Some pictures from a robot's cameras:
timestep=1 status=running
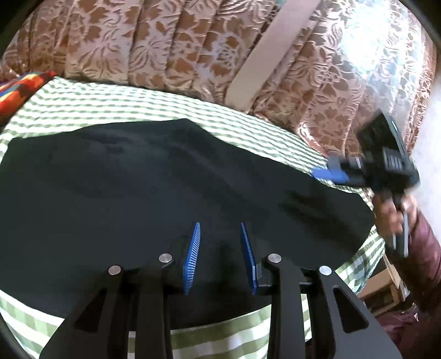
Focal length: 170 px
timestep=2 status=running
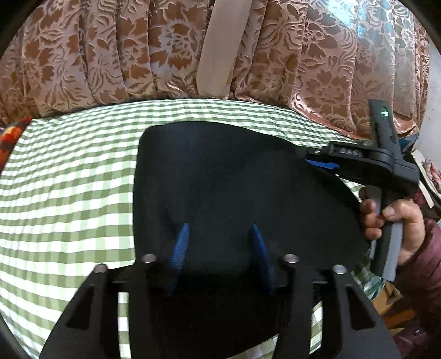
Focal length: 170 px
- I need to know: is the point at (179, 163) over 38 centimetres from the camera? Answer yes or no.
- No.
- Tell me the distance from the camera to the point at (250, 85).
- About 47.0 centimetres.
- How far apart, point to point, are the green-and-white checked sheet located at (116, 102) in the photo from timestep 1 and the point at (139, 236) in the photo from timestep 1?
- About 31.0 centimetres.
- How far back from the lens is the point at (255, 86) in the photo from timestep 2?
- About 47.2 centimetres.
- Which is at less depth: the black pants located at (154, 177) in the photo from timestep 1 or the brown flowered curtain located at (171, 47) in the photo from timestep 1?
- The black pants.
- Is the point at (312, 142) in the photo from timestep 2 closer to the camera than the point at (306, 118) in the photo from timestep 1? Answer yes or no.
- Yes.
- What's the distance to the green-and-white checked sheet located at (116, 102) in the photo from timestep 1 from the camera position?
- About 28.4 centimetres.
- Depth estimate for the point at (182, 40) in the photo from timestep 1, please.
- About 29.6 centimetres.
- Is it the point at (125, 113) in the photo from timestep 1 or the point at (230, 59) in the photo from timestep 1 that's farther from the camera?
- The point at (230, 59) in the photo from timestep 1.
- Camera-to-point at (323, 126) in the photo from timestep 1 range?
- About 55.6 centimetres.
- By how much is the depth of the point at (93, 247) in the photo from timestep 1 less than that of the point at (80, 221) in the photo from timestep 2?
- 4.9 centimetres.
